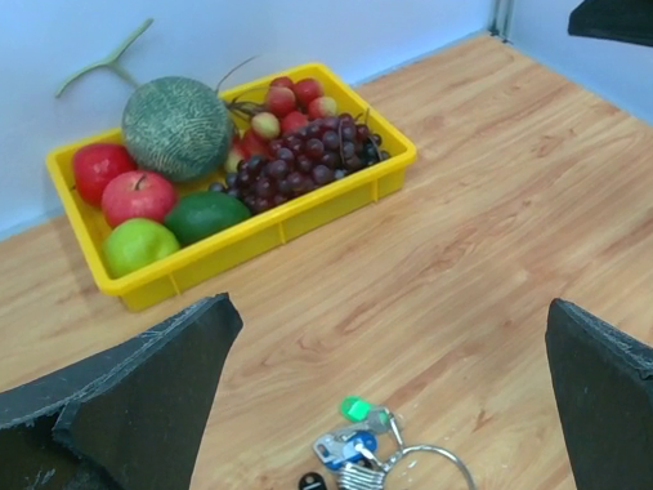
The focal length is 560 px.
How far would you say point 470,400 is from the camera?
19.83 inches

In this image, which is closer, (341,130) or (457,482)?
(457,482)

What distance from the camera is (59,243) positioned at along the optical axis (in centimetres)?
67.8

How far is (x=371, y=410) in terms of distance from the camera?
0.502 m

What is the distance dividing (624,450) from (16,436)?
94 millimetres

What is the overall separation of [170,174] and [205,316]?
21.45 inches

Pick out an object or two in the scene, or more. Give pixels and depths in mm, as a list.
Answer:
- blue-headed key [345, 450]: 478 mm

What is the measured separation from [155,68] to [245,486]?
0.488m

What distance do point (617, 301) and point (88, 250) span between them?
0.545 m

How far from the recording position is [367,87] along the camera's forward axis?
852 millimetres

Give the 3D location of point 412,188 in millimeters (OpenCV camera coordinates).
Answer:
(110, -71, 696)

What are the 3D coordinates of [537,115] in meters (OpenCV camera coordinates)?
(0.307, -0.188, 0.779)

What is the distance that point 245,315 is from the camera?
589mm

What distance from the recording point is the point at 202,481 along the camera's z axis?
478 millimetres

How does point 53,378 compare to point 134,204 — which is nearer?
point 53,378

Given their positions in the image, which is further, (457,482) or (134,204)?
(134,204)

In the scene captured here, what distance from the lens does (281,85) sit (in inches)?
29.28

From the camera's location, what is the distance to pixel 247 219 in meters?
0.590
